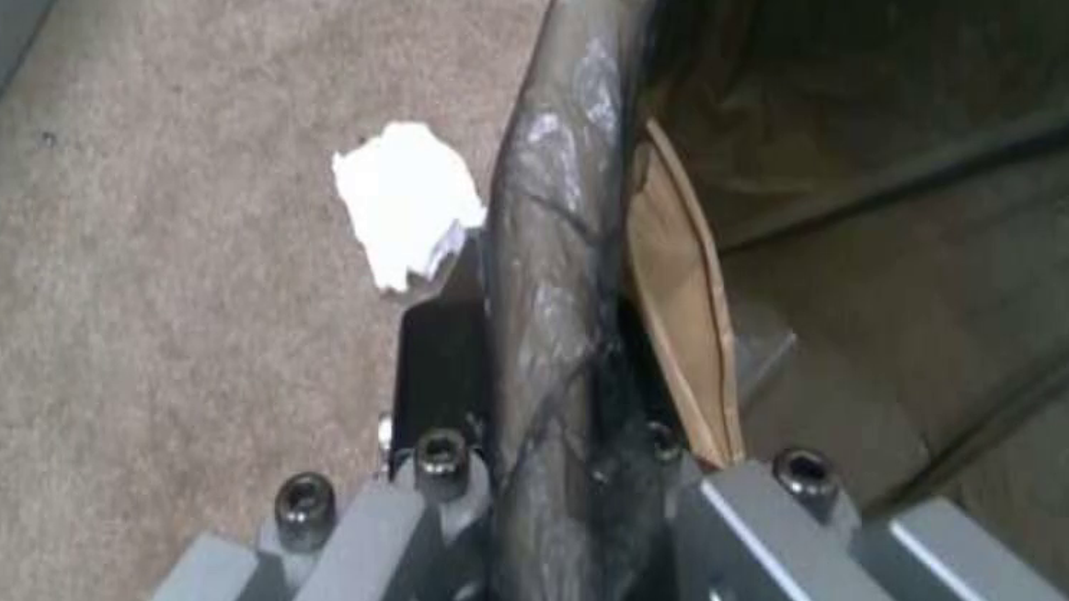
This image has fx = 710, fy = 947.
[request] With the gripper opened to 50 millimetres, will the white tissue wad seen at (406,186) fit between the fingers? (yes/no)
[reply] no
